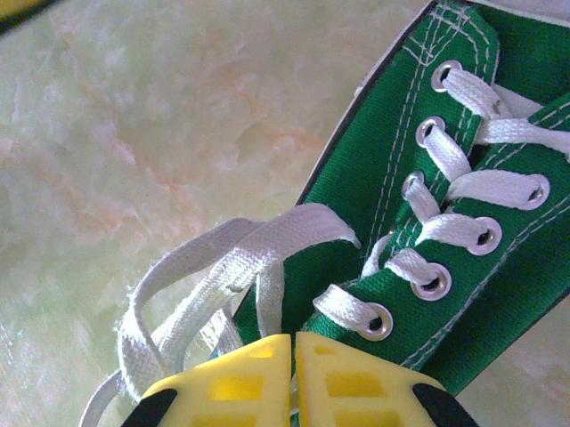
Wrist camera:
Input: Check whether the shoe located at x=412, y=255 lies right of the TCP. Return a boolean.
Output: True
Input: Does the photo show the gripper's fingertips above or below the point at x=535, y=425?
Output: Above
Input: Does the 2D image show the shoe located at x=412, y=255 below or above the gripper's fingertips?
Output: Above
